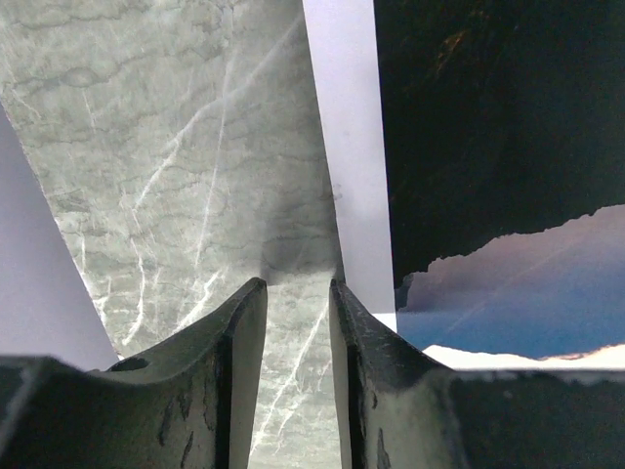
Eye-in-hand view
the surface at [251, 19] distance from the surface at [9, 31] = 7.3 cm
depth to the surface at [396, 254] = 13.5 cm
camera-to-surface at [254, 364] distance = 12.0 cm
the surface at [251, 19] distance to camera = 10.8 cm
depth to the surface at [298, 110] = 11.9 cm
